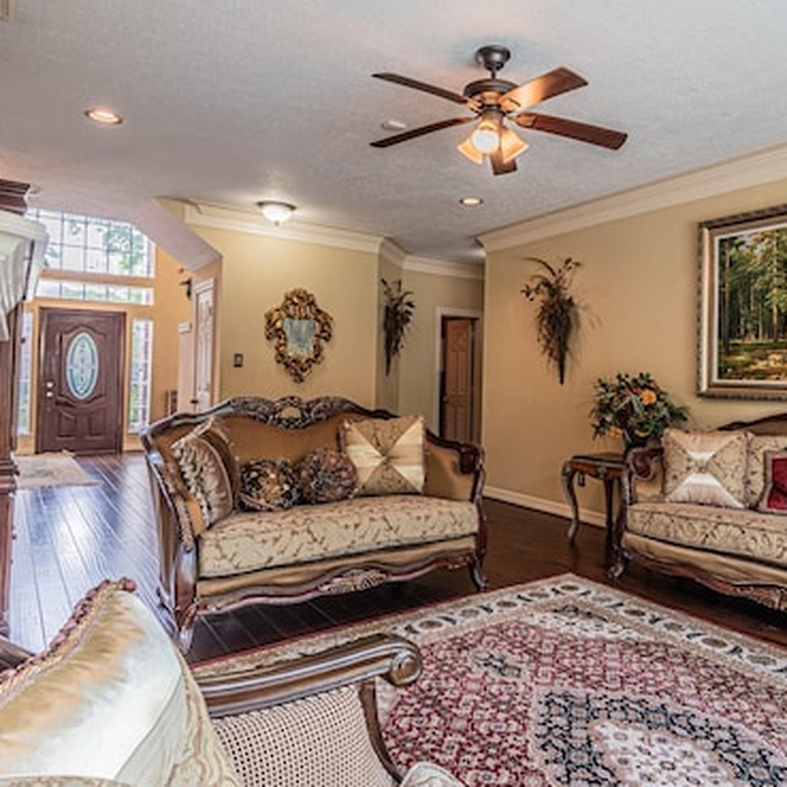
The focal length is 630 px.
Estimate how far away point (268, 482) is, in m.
3.289
